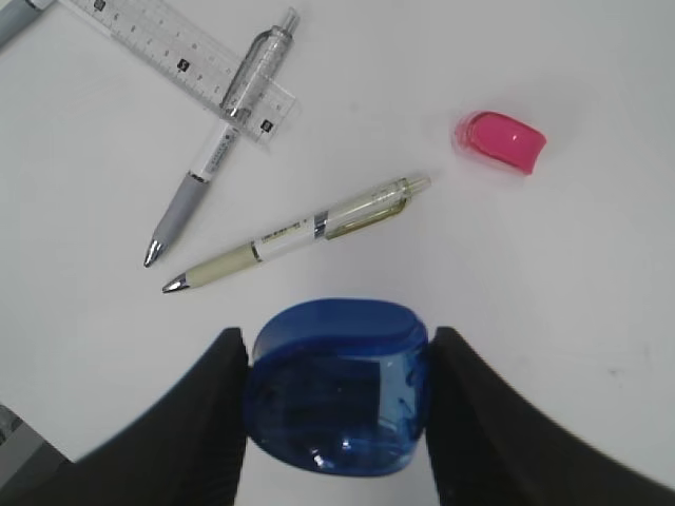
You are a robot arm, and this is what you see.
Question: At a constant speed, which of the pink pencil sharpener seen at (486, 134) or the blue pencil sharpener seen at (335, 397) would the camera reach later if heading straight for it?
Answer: The pink pencil sharpener.

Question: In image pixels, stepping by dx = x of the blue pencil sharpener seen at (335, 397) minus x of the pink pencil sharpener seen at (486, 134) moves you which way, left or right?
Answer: Left.

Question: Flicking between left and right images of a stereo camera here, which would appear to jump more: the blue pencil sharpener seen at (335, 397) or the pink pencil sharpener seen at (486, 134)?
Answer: The blue pencil sharpener.

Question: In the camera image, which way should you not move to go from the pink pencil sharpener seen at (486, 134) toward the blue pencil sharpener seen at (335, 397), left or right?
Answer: Right.

